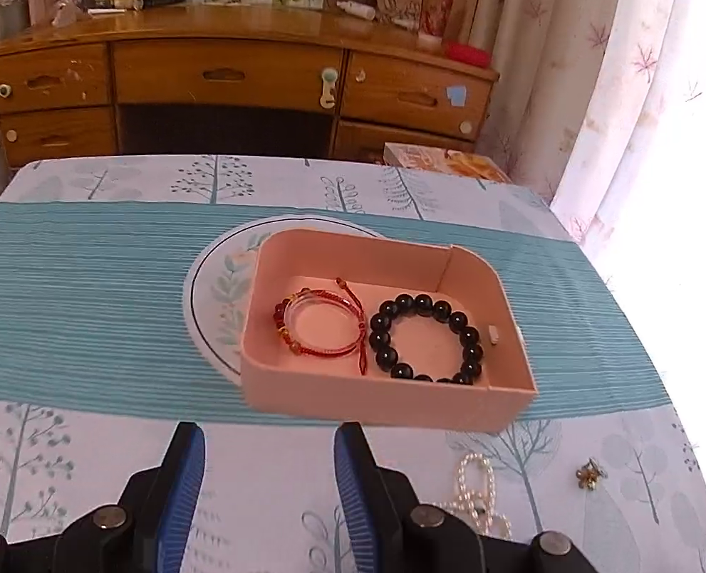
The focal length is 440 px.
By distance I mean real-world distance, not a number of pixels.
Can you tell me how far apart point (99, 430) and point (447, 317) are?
0.823 ft

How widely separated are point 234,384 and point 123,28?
2.877 feet

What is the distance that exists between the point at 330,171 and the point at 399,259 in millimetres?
187

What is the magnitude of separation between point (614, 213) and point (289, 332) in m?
0.55

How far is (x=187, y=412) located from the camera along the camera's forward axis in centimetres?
23.5

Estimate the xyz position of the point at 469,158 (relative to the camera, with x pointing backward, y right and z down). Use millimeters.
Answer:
(-840, 241, -256)

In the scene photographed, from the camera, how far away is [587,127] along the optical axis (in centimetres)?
65.5

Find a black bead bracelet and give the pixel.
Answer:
(427, 337)

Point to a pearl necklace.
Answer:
[479, 497]

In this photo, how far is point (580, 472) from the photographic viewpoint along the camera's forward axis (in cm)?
25.5

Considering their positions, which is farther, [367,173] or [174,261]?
[367,173]

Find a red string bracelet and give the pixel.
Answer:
(322,323)

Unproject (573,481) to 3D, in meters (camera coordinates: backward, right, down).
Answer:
(-0.252, 0.158, 0.127)

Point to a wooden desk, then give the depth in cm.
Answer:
(240, 74), 80.4 cm

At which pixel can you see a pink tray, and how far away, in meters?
(354, 398), 0.236 meters

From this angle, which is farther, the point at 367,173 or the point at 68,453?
the point at 367,173

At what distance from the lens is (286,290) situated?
0.32 m

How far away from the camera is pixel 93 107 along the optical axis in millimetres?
784

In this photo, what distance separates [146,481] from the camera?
0.254 ft

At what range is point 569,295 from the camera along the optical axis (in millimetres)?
403

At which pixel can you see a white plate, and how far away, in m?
[215, 295], 0.308 m

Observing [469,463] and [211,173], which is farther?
[211,173]

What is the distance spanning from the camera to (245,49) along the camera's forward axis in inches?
30.33
